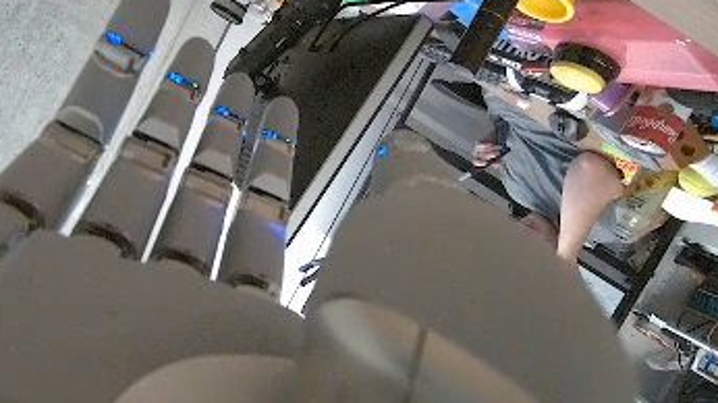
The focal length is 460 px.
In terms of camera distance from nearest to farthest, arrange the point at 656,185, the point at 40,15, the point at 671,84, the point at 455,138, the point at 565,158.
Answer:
the point at 40,15
the point at 671,84
the point at 656,185
the point at 565,158
the point at 455,138

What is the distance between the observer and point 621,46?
0.660 metres

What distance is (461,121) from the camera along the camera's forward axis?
195.7 cm

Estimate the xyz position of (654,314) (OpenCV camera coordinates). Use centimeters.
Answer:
(121.0, 42.7, 233.8)

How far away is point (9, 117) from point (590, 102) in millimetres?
957

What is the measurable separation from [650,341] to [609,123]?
182.8 centimetres

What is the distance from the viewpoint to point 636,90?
2.650 ft

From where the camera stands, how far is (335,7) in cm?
65.3

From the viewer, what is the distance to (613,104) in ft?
2.700

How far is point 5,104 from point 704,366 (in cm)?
249.5

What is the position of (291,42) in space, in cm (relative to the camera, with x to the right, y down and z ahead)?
(-11.2, -23.9, 72.2)

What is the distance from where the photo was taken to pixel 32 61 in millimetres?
616

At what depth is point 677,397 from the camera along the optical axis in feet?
7.495

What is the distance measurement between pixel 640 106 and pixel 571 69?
6.59 inches

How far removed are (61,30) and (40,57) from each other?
0.183ft

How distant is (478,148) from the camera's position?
1.666 meters

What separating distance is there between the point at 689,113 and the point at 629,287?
5.469 ft

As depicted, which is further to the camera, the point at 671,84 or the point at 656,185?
the point at 656,185

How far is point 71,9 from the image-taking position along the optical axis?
2.129 feet

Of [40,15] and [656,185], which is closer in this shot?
[40,15]

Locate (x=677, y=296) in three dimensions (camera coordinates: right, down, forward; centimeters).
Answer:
(129.5, 35.0, 233.5)

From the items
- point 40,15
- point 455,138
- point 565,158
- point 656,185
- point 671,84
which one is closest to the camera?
point 40,15

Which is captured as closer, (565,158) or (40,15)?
(40,15)
